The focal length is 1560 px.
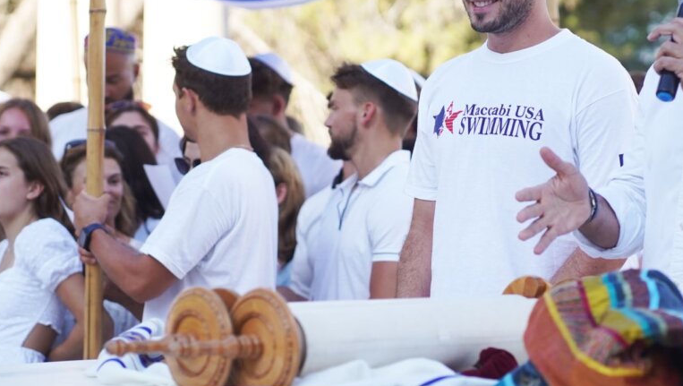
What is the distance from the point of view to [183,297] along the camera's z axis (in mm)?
2603

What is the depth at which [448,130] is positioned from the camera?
3.90 meters

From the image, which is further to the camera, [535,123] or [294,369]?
[535,123]

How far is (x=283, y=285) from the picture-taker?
5796 millimetres

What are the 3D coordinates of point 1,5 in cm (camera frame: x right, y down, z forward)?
(-504, -277, 2303)

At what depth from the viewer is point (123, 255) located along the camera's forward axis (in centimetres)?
447

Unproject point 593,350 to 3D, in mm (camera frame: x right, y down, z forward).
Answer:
(368, 230, 2287)

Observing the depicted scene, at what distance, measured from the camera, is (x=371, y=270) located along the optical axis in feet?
16.8

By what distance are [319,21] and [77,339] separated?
1608 centimetres

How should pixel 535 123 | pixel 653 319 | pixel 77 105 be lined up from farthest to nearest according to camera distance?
pixel 77 105 > pixel 535 123 > pixel 653 319

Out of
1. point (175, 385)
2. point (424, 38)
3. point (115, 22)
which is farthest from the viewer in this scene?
point (424, 38)

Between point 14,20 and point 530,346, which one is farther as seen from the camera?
point 14,20

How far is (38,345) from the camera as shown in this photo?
4.94 m

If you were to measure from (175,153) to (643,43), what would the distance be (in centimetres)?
1501

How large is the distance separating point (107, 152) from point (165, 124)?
1.62 meters

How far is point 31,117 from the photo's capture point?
20.9 ft

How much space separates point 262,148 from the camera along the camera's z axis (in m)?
5.66

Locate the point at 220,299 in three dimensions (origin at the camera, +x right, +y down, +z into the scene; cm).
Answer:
(-20, 17, 253)

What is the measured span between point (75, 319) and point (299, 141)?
7.67 ft

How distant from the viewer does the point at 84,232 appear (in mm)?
4565

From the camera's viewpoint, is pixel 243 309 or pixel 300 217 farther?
pixel 300 217

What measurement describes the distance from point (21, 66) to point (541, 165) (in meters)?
18.2

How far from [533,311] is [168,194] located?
11.3 ft
